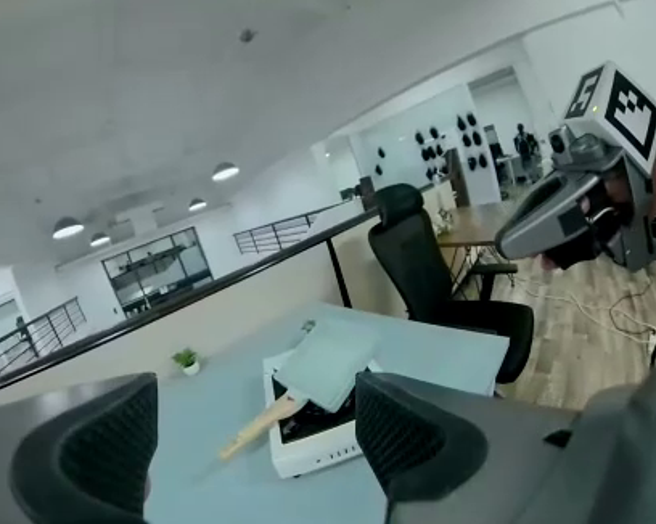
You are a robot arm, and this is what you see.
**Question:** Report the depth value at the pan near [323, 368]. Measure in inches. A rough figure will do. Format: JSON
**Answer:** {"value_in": 19}

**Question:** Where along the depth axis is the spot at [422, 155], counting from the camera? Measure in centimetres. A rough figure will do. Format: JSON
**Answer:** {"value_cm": 479}

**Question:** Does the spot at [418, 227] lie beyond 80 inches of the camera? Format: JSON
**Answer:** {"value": false}

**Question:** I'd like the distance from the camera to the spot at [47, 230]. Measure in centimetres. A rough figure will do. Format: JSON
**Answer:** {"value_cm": 287}

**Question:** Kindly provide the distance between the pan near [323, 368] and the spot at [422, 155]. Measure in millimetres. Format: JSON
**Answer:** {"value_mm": 5284}

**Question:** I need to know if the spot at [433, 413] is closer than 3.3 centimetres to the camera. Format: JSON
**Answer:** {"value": false}

